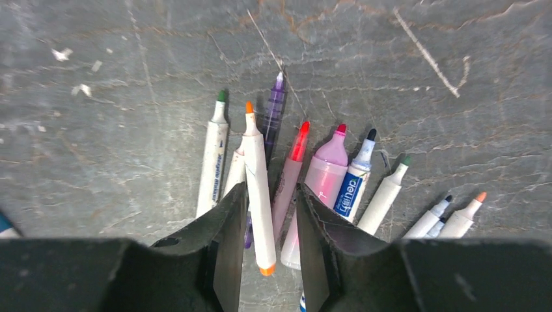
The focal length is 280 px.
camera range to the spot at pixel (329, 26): 7 inches.
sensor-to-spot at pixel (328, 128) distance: 7 inches.
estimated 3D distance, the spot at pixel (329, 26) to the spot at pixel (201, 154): 5 inches.
